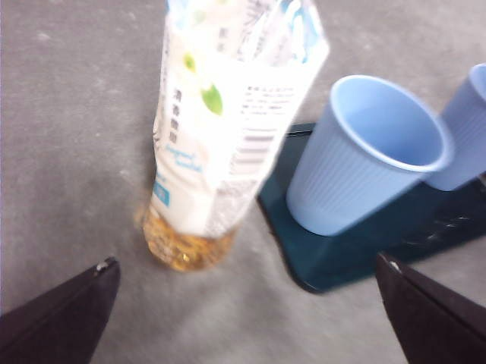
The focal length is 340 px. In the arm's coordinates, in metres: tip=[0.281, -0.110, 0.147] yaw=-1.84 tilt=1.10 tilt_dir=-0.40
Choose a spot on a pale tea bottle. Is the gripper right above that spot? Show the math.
Pale tea bottle: at (220, 129)
Spot straight below the gripper: (204, 359)
Gap right in the image ~ -0.017 m (measured in the arm's xy plane; from this camera angle, the point appears right of the landing spot)
Gap up in the image ~ 0.044 m
Image right, in the arm's axes = (cos(yaw), sin(yaw)) = (cos(-1.84), sin(-1.84)) = (-0.266, -0.964)
Image up, in the arm's axes = (-sin(yaw), cos(yaw)) = (0.964, -0.266)
Move = gap right * image right + gap up * image up = -0.017 * (-0.266, -0.964) + 0.044 * (0.964, -0.266) = (0.047, 0.005) m
Goal = tip + move = (0.281, -0.110) + (0.047, 0.005) = (0.328, -0.105) m
Length of the move = sqrt(0.047**2 + 0.005**2) = 0.047 m
Lined up (within 0.02 m)? 0.047 >= 0.02, so no
